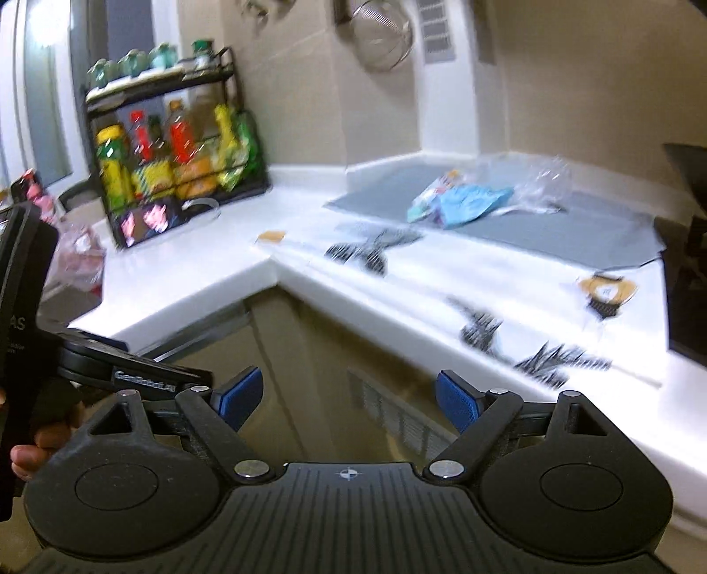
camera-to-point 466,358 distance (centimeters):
21
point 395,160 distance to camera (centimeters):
64
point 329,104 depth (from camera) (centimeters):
54
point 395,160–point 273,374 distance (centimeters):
48
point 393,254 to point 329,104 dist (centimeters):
39
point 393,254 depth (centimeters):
32
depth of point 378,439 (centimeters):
46
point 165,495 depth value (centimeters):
4
